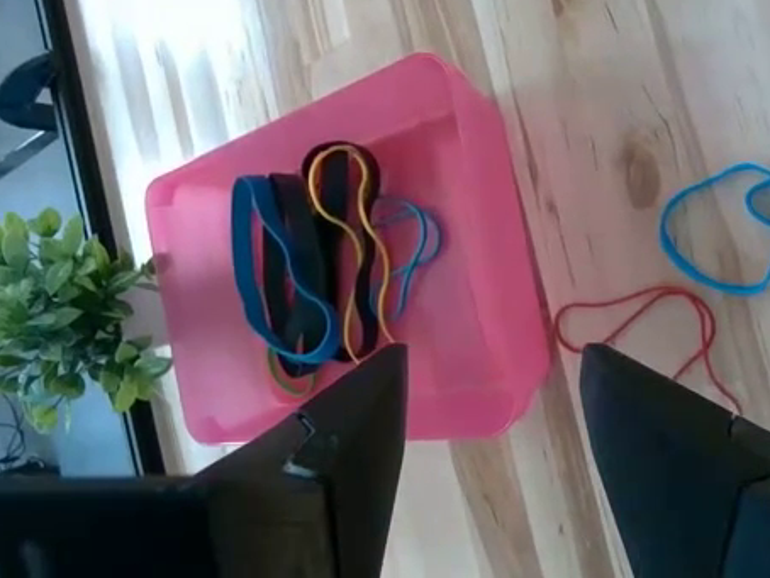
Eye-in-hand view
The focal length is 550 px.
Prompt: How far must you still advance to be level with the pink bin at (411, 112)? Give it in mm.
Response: 242

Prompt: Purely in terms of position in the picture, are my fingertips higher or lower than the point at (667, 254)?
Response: lower

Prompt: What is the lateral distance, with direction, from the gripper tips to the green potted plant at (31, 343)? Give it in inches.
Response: 11.4 to the left

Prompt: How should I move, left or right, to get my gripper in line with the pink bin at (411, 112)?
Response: left

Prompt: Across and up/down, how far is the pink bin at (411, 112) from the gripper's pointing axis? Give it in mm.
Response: 37 to the left / 36 up

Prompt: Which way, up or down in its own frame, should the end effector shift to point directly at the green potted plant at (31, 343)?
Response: down

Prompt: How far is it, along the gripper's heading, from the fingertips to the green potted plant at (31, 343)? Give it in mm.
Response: 222

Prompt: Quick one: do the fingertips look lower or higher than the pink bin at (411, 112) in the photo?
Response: lower

